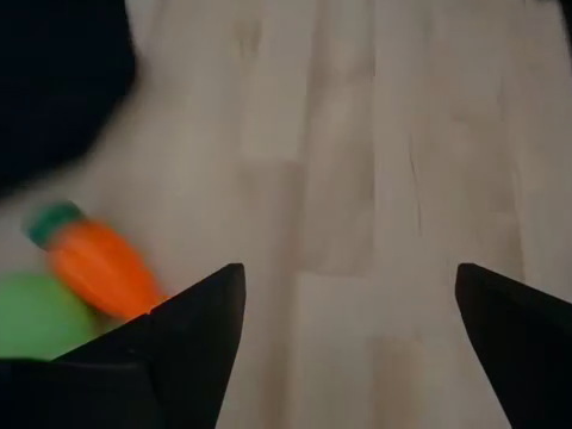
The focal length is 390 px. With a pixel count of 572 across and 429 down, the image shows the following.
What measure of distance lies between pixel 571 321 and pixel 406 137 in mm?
219

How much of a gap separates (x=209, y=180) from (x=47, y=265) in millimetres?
112

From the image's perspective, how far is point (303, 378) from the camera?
0.216m

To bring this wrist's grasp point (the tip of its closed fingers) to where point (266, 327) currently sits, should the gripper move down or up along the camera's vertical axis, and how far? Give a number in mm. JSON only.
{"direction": "down", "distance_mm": 46}

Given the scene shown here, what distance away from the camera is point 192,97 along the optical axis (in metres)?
0.298

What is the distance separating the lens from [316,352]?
22.1cm

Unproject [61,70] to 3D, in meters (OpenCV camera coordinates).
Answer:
(-0.170, -0.110, 0.308)

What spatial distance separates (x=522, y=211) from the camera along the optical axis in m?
0.240

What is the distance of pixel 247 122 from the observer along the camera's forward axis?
28.5 centimetres

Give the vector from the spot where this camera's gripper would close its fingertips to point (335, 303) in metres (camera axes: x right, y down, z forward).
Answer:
(0.011, 0.033, 0.122)

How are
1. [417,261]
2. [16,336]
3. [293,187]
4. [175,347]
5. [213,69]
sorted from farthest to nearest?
[213,69] > [293,187] > [417,261] > [16,336] > [175,347]

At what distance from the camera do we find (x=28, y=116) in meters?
0.294

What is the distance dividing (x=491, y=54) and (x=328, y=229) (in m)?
0.196

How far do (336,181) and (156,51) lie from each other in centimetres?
18.5

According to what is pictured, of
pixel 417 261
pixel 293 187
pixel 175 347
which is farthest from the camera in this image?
pixel 293 187

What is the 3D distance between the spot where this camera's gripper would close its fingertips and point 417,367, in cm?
13.7

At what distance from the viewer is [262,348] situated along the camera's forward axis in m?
0.224

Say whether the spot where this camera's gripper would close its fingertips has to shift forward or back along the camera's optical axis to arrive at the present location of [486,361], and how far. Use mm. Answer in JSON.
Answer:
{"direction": "back", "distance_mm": 21}

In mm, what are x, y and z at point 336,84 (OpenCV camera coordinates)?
(39, -99, 291)

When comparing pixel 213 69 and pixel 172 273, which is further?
pixel 213 69

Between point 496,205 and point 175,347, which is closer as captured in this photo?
point 175,347

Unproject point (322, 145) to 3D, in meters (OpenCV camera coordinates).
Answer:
(0.026, -0.048, 0.272)

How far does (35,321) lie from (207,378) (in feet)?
0.533

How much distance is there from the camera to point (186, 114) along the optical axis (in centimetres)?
29.2

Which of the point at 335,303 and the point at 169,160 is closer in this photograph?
the point at 335,303

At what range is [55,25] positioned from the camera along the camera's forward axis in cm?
32.8
